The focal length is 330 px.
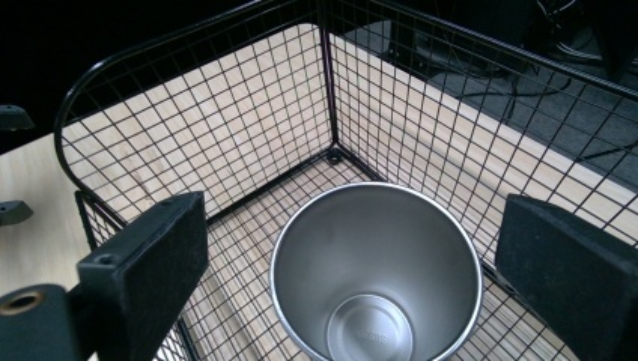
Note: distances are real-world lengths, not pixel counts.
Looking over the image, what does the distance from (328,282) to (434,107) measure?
0.840 feet

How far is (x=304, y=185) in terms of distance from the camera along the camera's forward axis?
0.320 metres

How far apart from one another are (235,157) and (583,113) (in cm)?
140.2

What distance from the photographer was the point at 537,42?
1.410 meters

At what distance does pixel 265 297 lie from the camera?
25.1 centimetres

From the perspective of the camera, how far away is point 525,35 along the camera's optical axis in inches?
53.20

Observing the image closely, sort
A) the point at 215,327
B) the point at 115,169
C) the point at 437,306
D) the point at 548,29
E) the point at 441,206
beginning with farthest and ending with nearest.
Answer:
the point at 548,29 > the point at 115,169 > the point at 215,327 > the point at 437,306 > the point at 441,206

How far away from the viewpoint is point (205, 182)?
33.7cm

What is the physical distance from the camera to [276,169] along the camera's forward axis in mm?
336

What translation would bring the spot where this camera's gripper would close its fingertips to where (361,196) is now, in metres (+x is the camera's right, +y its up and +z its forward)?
(0.013, -0.002, 0.053)

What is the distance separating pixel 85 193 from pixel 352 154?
0.226 m

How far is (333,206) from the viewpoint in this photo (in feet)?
0.546

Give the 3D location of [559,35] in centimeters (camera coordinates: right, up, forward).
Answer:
(107.5, 64.8, 145.0)

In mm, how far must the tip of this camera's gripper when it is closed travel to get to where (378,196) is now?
56

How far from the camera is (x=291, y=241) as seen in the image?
15.5 cm

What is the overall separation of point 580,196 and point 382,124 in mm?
190

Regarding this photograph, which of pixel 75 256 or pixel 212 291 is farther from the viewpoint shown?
pixel 75 256

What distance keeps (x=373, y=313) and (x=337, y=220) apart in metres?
0.086

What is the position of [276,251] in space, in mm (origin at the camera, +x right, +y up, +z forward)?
(-18, -31, 143)

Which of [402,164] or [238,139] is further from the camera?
[238,139]

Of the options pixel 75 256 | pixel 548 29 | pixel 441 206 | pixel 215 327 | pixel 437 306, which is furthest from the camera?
pixel 548 29

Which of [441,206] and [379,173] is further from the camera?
[379,173]

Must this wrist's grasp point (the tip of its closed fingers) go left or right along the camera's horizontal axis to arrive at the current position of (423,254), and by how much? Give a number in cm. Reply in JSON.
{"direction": "right", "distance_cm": 4.7}

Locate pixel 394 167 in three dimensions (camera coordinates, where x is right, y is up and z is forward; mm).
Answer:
(75, 12, 322)

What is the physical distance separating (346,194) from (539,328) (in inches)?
6.71

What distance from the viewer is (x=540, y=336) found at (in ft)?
0.696

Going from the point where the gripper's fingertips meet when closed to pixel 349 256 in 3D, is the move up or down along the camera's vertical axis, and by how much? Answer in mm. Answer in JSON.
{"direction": "down", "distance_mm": 40}
